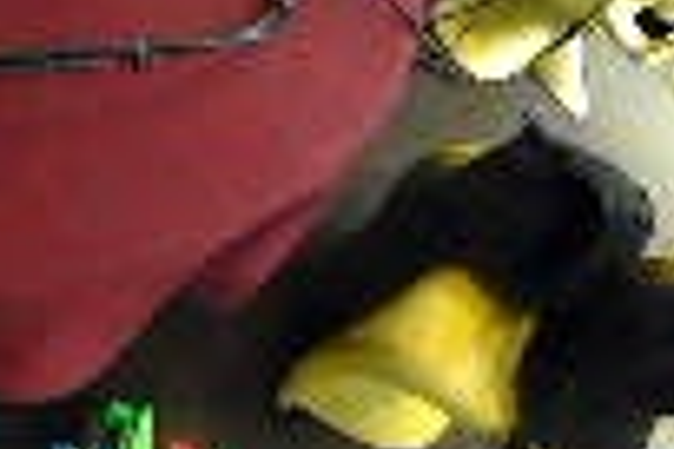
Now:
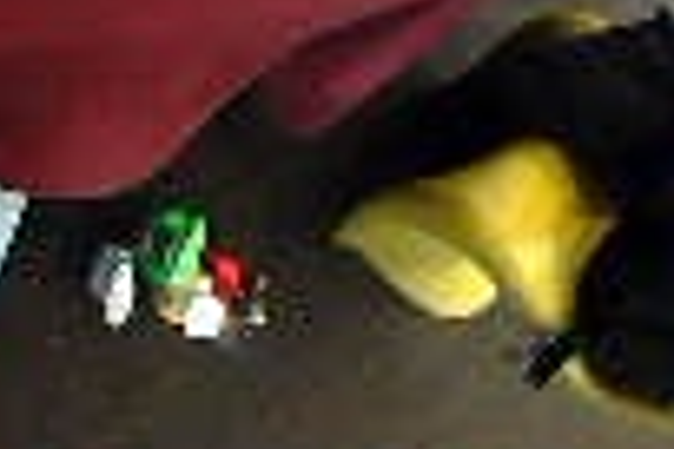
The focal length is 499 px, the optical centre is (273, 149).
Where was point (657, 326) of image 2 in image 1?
[602, 400]
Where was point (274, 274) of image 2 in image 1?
[228, 448]
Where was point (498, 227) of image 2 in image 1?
[427, 356]
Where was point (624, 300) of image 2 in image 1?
[564, 385]
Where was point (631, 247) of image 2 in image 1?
[552, 335]
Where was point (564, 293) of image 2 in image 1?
[505, 397]
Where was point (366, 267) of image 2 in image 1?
[315, 422]
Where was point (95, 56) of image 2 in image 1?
[63, 292]
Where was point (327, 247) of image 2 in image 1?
[274, 412]
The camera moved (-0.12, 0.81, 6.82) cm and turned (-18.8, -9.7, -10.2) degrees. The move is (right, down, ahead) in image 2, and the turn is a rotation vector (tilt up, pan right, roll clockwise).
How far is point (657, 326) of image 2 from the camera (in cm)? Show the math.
Same point in image 1: (602, 400)
Lens distortion: too large to triangulate
Depth ≈ 53.9 cm
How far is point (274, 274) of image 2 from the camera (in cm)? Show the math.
Same point in image 1: (228, 448)
Lens distortion: too large to triangulate
Depth ≈ 98.4 cm
